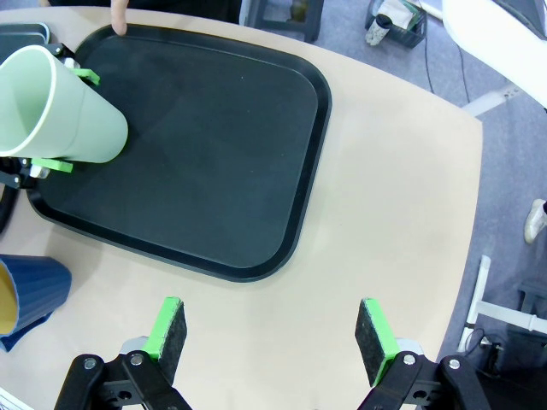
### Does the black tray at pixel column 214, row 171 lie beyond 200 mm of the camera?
yep

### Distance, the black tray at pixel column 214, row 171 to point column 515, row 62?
577 mm

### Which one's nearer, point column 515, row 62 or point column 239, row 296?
point column 239, row 296

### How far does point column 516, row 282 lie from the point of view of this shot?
1328 mm

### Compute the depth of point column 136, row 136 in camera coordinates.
323 mm

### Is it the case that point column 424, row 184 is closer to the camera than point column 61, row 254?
nope

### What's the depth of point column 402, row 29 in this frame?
1212 mm

